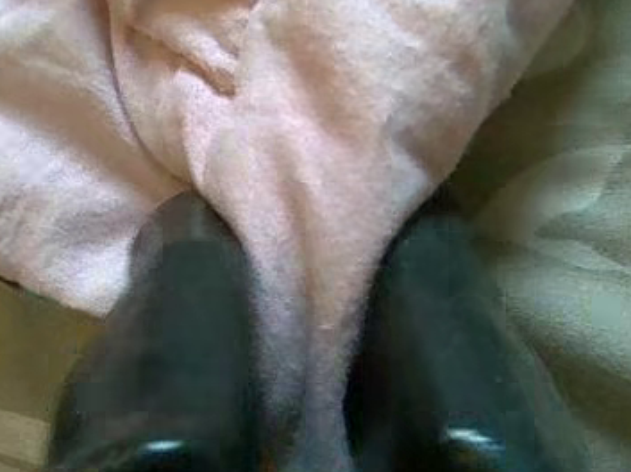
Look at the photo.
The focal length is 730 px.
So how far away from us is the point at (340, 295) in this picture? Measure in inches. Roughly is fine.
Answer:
3
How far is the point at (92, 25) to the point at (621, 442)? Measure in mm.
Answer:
92
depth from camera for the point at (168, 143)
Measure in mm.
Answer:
90
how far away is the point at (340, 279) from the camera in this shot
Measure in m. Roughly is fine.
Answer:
0.07
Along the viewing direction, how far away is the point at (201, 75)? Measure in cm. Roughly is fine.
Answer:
9
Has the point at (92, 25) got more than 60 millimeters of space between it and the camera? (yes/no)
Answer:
Yes
